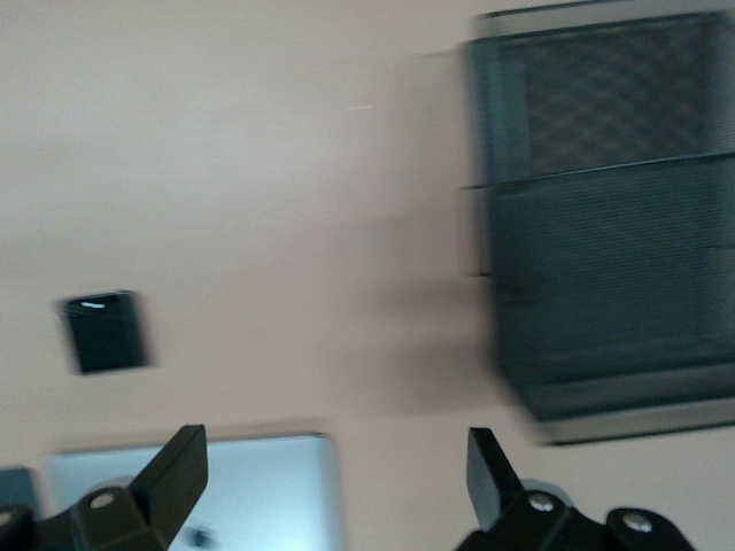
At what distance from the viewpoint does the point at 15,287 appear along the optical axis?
0.456m

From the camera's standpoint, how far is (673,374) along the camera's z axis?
398mm

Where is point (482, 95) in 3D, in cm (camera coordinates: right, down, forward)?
(10.8, -17.5, 42.6)

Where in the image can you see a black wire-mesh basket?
[609, 229]

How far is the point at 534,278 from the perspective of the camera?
451 millimetres

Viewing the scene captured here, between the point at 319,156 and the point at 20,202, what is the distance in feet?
1.001

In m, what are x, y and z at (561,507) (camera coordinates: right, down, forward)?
(0.045, 0.054, 0.103)

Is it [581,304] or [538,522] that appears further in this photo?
[581,304]

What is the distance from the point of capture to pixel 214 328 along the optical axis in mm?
465

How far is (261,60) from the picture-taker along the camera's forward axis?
1.384 feet

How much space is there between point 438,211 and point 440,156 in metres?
0.054

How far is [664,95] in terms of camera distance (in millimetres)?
429

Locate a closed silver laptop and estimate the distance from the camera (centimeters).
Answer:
(267, 494), 49.2 centimeters

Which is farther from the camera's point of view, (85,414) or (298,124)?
(85,414)

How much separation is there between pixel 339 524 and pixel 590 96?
1.718 ft

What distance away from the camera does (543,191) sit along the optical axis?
0.439 meters

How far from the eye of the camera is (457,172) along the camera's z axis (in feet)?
1.445

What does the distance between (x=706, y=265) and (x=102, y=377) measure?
64.4 cm

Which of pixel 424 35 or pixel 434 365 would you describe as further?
pixel 434 365
